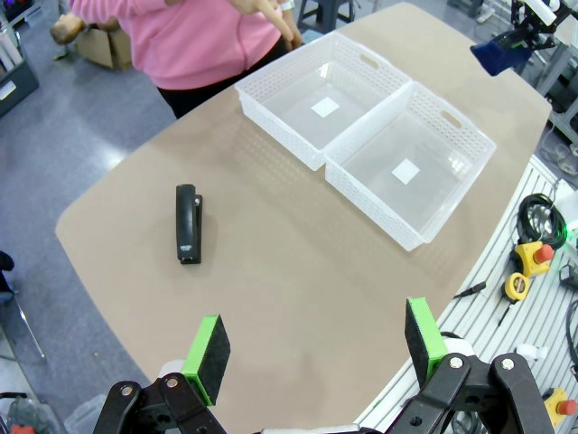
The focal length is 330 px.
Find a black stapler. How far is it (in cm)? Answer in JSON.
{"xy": [190, 202], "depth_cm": 47.9}
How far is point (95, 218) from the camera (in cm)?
51.6
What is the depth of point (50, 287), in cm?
130.9
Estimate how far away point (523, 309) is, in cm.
62.4
